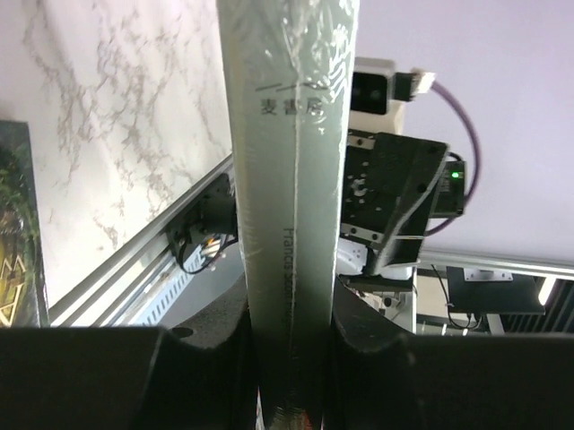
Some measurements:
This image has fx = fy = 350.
- estimated depth of the metal rail at (134,278): 17.4 inches
- how much farther the marble table at (117,116) is than the dark illustrated book at (18,233): 4.4 inches
- the pale grey-green book at (291,179) camera depth: 2.5 inches
